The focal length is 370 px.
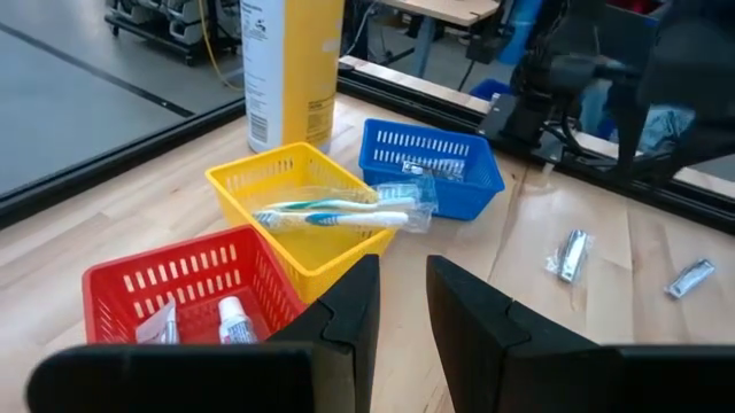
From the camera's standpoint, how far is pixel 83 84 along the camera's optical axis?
2.251 meters

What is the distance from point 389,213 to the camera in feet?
0.998

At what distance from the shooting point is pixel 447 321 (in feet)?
0.276

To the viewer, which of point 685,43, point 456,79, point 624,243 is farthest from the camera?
point 456,79

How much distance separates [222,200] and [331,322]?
27.7cm

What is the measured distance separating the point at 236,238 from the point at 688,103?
32.3 cm

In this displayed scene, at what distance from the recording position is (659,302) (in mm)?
367

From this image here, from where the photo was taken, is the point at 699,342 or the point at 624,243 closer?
the point at 699,342

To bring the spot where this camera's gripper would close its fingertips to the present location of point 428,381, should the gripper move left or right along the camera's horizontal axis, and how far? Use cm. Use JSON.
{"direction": "right", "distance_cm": 3.2}

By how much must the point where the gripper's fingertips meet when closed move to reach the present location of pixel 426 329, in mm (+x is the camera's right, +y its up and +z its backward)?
(36, -79, -193)

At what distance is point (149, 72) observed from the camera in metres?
2.513

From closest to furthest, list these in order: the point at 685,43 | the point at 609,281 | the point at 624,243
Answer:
the point at 685,43, the point at 609,281, the point at 624,243

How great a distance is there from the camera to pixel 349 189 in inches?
13.94

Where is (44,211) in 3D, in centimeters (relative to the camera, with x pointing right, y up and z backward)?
(-29.9, -0.2, -33.7)

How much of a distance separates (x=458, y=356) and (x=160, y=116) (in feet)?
7.989

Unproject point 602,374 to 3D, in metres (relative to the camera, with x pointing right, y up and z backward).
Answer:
(0.023, -0.016, -0.036)

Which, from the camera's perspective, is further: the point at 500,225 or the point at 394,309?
the point at 500,225

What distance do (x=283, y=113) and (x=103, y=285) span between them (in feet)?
0.805

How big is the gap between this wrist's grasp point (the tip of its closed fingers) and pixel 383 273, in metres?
0.236

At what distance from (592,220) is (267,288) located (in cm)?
39.9

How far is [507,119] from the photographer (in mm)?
560

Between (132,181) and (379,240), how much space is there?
27.5 centimetres

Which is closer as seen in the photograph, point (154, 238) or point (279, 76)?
point (154, 238)

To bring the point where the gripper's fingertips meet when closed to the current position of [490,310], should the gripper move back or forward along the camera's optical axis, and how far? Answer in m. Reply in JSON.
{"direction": "back", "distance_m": 0.039}

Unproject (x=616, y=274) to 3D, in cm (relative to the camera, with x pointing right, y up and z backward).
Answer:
(25.9, -6.8, -38.8)

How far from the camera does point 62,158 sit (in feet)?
5.555

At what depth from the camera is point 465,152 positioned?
0.470 metres
